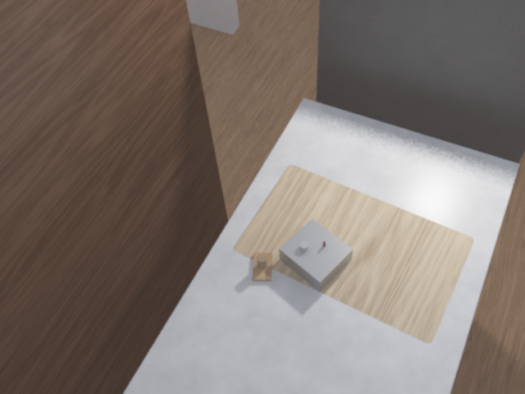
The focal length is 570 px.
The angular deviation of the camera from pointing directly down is 35°.
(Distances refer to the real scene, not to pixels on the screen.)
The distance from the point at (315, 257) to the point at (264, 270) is 0.105 m.
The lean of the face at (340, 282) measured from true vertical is 90°.
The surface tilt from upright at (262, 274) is 89°.
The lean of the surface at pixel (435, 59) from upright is 0°.
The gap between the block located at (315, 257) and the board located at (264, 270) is 0.015 m.
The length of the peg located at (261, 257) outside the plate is 0.033 m.
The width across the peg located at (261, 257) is 0.019 m.
